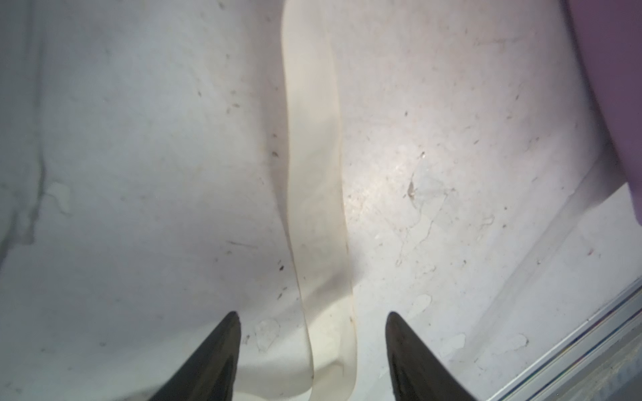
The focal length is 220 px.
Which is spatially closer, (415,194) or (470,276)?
(415,194)

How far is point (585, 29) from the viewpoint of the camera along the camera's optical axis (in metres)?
0.10

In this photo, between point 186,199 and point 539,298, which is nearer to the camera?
point 186,199

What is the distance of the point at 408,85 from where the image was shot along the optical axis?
0.298 feet

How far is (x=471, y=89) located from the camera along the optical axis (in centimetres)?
9.8

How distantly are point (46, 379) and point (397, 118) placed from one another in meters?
0.17

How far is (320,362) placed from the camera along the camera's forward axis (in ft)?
0.41

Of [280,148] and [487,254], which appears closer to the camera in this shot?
[280,148]

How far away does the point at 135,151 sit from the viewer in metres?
0.08

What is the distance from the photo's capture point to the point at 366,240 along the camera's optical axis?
108 millimetres

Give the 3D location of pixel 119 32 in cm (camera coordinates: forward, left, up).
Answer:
(6.7, 5.8, 4.6)

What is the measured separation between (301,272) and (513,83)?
4.88 inches

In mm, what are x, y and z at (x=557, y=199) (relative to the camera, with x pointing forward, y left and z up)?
(129, -138, -1)

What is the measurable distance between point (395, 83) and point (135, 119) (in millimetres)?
93

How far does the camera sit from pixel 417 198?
0.11 metres

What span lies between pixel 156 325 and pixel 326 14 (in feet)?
0.43

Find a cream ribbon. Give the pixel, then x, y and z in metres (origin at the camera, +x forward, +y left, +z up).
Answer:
(313, 139), at (0.089, 0.001, 0.021)

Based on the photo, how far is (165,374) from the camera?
0.343 ft
